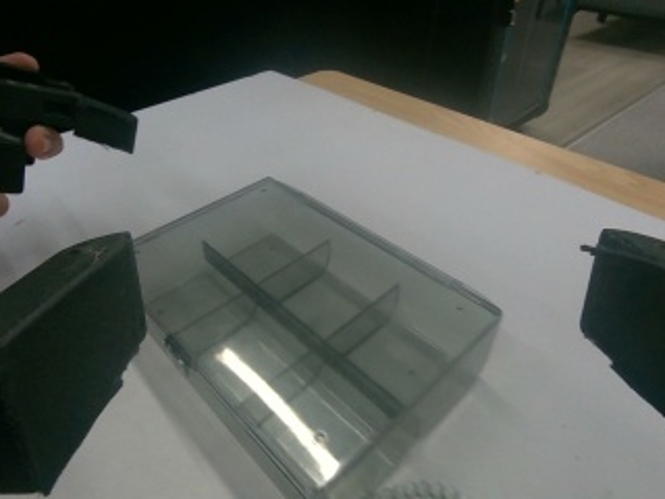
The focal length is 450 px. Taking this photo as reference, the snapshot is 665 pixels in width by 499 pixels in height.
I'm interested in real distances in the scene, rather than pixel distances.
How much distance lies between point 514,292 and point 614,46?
10.972 ft

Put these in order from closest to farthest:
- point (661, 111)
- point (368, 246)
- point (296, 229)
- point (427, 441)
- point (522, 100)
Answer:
point (427, 441), point (368, 246), point (296, 229), point (522, 100), point (661, 111)

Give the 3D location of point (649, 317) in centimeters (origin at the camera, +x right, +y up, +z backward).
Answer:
(5.0, -1.1, -7.1)

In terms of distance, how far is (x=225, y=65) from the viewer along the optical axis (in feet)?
2.730

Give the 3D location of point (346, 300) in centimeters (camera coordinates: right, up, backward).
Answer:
(0.8, -3.2, -28.2)

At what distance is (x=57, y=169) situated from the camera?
42.7 cm

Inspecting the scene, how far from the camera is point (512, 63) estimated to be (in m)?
1.579

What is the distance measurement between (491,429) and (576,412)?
45 millimetres

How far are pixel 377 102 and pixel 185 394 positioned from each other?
0.454 metres

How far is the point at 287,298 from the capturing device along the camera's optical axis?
283 mm

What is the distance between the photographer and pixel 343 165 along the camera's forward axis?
421mm

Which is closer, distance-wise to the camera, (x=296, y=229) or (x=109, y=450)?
(x=109, y=450)

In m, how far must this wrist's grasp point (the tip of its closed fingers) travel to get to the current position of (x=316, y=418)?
0.133

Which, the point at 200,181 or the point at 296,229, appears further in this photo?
the point at 200,181

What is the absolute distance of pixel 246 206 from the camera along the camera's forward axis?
308 mm

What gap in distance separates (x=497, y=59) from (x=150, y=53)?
115.4 cm

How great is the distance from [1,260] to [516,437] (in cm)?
35.9

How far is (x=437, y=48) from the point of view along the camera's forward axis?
53.81 inches

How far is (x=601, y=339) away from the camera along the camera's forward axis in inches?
3.15

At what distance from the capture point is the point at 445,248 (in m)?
0.326

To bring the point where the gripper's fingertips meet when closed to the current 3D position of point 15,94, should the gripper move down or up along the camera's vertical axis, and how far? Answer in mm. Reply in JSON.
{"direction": "up", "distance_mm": 93}

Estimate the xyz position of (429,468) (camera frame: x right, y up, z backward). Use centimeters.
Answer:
(4.4, -10.0, -20.6)

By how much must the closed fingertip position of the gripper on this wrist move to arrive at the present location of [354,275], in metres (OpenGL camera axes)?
(0.006, -0.010, -0.175)

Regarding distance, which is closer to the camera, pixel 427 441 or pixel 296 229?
pixel 427 441

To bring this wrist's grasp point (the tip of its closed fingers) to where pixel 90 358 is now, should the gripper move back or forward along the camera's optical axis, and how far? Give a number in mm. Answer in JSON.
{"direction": "back", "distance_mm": 41}

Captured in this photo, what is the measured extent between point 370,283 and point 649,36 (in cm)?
372.5

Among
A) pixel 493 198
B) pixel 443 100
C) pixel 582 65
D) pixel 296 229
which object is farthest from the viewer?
pixel 582 65
